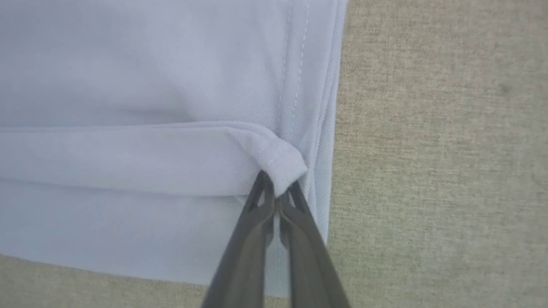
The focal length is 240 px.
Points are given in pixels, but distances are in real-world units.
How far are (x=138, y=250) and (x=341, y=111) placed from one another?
12.2 centimetres

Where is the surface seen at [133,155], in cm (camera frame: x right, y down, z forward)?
(-6.4, 0.1, 10.9)

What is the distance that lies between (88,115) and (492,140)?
188 millimetres

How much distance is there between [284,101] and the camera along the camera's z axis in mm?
103

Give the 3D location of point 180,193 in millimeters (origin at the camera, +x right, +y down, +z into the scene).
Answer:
(-43, 18, 111)

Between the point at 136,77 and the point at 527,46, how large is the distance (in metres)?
0.176

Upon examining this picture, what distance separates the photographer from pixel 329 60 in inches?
3.98

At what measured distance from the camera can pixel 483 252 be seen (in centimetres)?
11.0

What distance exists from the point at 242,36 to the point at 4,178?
0.156 meters

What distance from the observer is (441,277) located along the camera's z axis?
0.112 metres

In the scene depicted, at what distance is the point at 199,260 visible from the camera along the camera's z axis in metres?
0.119

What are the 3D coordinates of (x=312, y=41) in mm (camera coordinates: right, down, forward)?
(16, -46, 100)

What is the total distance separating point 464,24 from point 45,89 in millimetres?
201

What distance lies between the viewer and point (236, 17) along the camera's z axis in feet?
0.339

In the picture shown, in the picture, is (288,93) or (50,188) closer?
(288,93)

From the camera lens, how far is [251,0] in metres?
0.102

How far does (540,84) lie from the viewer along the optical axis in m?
0.106

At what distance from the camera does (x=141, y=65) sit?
0.352ft

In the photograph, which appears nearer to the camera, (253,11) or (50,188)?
(253,11)

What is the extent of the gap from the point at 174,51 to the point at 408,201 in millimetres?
123
